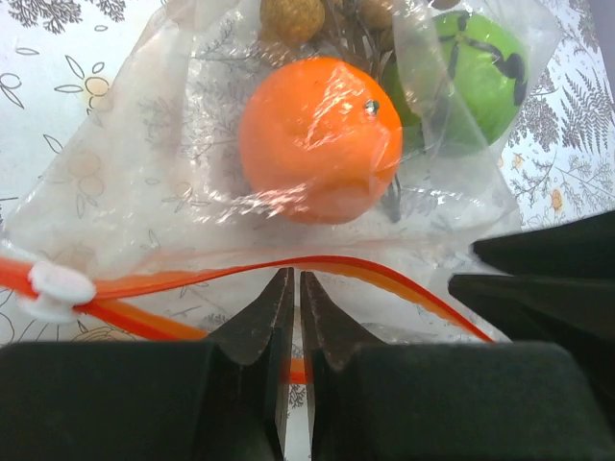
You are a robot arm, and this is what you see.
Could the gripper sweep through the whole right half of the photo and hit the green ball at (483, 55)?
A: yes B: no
A

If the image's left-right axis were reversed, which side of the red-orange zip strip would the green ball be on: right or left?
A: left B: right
A

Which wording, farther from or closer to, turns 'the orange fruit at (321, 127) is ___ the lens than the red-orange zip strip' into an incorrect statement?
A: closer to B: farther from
B

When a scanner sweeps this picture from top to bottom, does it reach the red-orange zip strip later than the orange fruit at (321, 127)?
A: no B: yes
B

